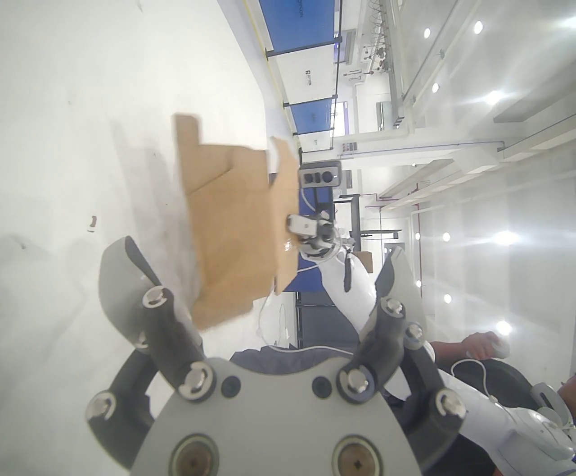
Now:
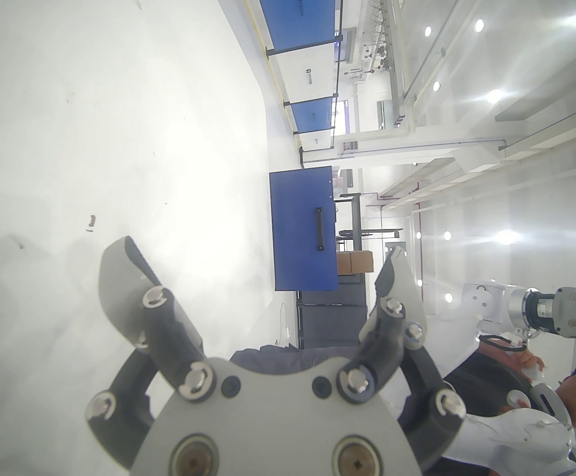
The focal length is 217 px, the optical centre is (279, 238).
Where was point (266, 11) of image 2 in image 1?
[266, 12]
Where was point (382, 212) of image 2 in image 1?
[381, 213]
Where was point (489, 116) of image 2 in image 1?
[487, 117]
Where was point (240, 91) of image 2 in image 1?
[239, 92]
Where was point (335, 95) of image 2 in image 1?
[335, 97]
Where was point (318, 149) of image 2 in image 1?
[317, 150]
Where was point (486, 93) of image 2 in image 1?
[485, 95]
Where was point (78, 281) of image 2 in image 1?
[79, 281]
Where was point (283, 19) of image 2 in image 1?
[282, 20]
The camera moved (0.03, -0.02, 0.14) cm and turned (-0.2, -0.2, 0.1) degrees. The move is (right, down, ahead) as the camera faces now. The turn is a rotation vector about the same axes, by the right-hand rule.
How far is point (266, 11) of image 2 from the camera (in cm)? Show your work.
Match in image 1: (266, 12)
Lens distortion: too large to triangulate
Depth ≈ 259.5 cm
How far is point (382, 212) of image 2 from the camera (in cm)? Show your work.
Match in image 1: (381, 213)
Lens distortion: small
With the camera's turn undone = (381, 213) rotated by (0.2, 0.2, -0.1) degrees = (382, 212)
Parallax in x = 382 − 382 = 0 px, too small to triangulate
Depth ≈ 730.0 cm
